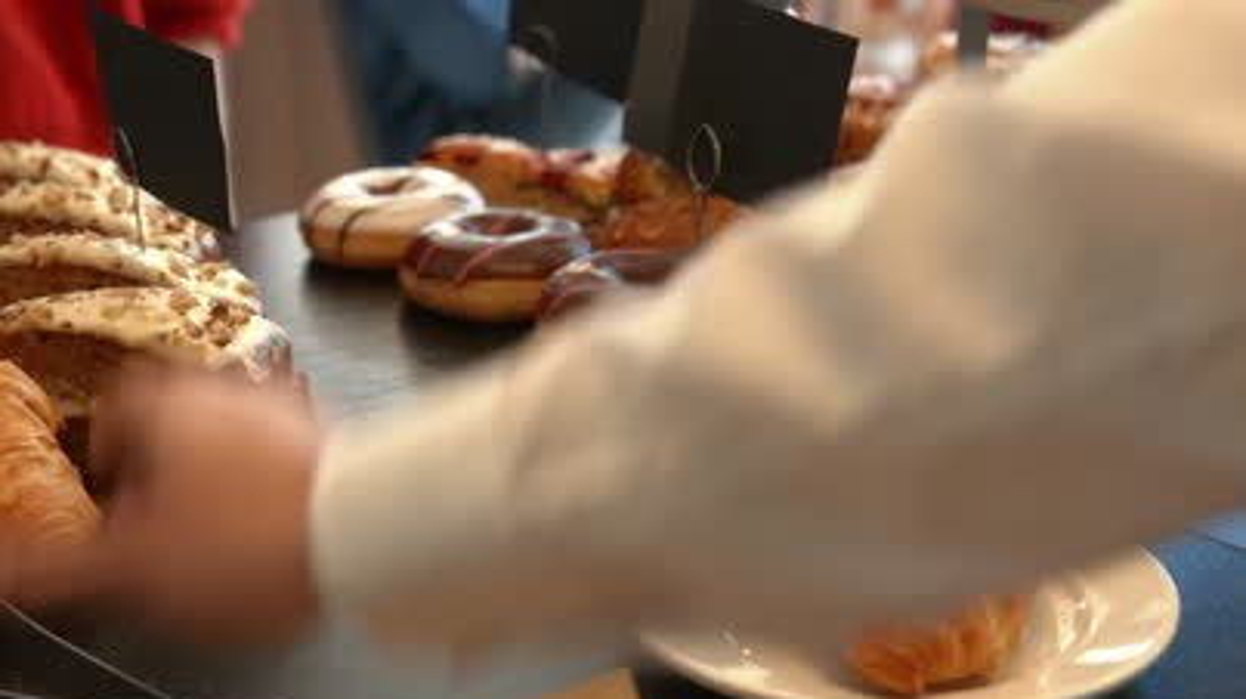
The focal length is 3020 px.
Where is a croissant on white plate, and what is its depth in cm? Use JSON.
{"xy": [944, 647], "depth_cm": 121.1}
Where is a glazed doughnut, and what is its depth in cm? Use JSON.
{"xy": [490, 264], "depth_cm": 167.8}
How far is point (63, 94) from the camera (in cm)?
201.6
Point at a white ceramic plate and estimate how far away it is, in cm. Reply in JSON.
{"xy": [1034, 681], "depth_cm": 122.1}
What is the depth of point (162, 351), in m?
1.48
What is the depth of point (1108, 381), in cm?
96.1
